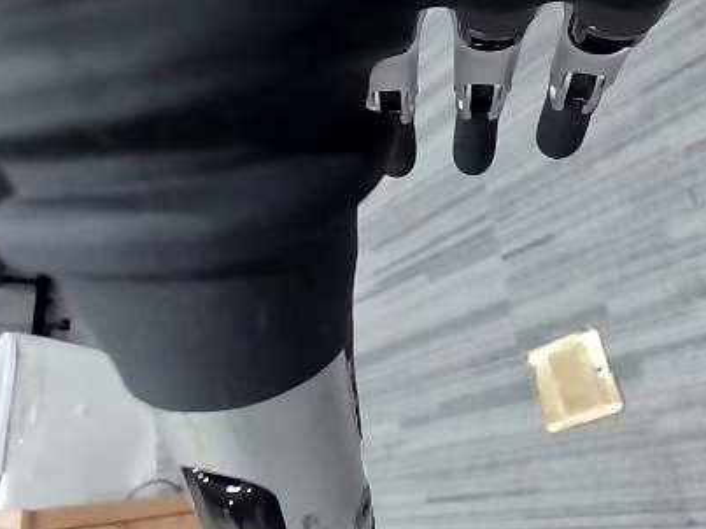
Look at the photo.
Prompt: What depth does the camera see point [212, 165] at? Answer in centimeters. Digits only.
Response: 5.3

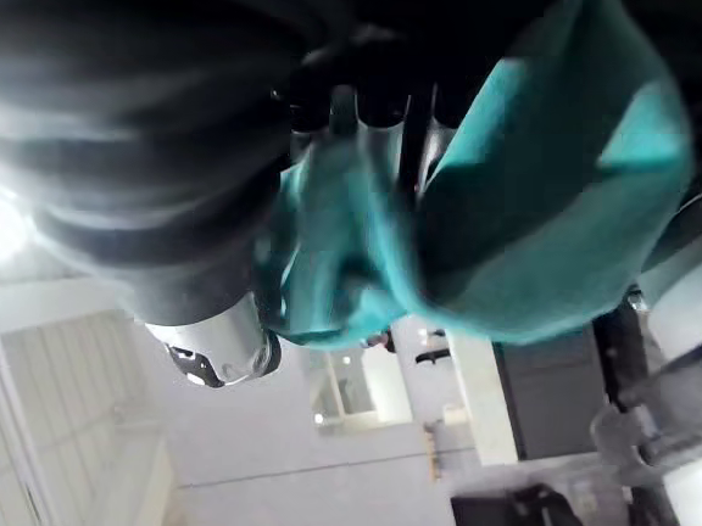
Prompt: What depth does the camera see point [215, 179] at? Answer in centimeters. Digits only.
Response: 9.0

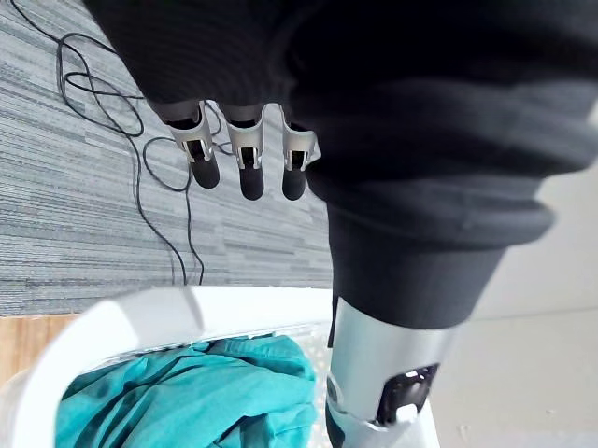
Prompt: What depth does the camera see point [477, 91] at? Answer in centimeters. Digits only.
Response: 4.6

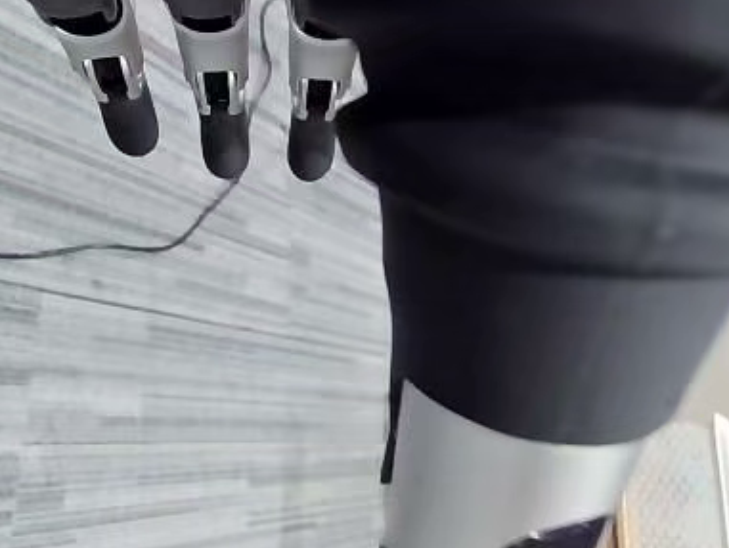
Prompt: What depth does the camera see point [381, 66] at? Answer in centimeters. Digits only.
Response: 6.5

